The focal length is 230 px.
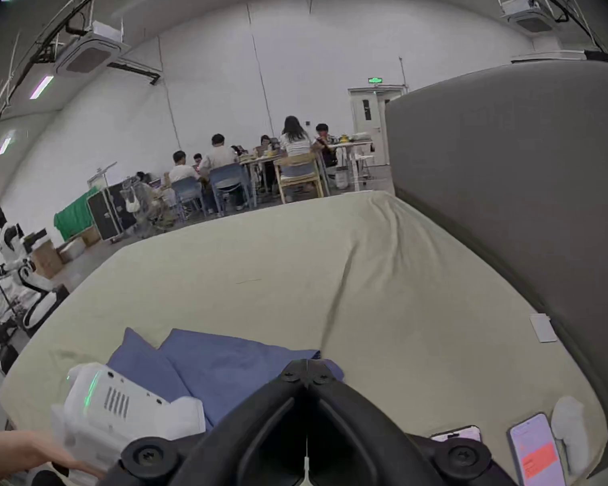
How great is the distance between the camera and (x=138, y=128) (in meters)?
5.065

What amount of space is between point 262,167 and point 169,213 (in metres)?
2.052

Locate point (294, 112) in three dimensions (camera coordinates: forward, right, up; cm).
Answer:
(525.7, -24.7, 334.2)

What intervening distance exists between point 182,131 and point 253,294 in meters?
6.522

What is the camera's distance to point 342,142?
2987 mm

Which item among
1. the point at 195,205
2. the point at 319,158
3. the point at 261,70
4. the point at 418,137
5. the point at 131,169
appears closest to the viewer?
the point at 418,137

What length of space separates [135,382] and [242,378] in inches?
10.26

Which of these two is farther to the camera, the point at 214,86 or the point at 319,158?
the point at 214,86

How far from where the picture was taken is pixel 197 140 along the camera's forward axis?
542.1cm

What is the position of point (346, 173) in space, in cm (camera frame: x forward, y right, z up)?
(380.9, 73.2, 121.8)

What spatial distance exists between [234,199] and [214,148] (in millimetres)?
912

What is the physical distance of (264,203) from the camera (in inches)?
151.33

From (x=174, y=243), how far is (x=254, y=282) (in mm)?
803

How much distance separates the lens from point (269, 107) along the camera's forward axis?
517.7cm

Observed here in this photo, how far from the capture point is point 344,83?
4.939 meters

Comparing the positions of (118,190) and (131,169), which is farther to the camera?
(131,169)

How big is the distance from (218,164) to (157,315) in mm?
2810

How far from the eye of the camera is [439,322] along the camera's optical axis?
0.373 metres

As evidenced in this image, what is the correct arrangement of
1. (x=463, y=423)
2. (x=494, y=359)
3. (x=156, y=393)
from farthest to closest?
(x=156, y=393) > (x=494, y=359) > (x=463, y=423)

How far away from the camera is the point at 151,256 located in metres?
1.049

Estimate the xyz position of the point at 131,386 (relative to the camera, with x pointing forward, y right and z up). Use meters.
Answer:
(0.322, -0.365, -0.286)

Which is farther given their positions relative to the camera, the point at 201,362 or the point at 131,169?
the point at 131,169

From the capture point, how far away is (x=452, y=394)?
238 mm
